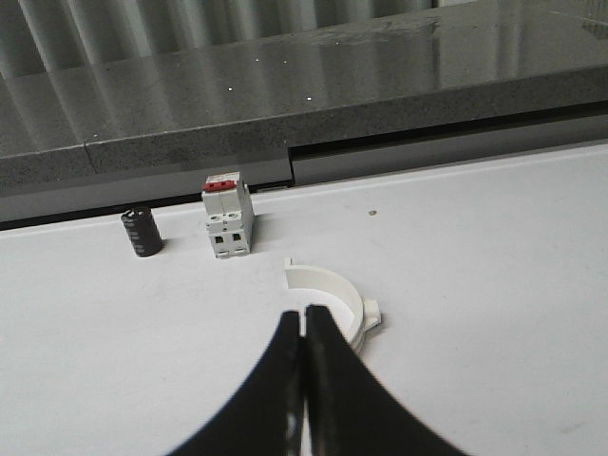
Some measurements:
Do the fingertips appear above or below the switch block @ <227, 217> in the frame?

Below

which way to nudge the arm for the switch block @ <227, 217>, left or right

Left

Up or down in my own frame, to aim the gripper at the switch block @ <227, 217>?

Down

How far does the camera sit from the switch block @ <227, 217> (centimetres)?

45.2 cm

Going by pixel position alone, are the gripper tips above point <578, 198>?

No

